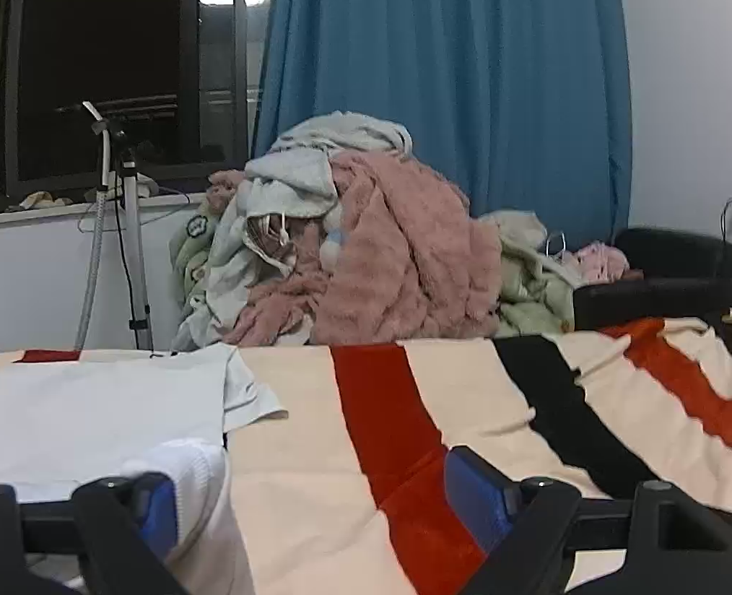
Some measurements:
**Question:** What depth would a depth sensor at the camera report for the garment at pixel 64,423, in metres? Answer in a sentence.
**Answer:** The garment at pixel 64,423 sits about 0.43 metres away.

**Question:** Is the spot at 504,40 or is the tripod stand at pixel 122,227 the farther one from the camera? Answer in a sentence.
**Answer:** The spot at 504,40 is further.

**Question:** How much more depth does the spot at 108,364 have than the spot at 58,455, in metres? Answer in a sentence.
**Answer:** It's 0.16 metres deeper.

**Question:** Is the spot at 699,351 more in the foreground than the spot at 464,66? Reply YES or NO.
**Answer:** YES.

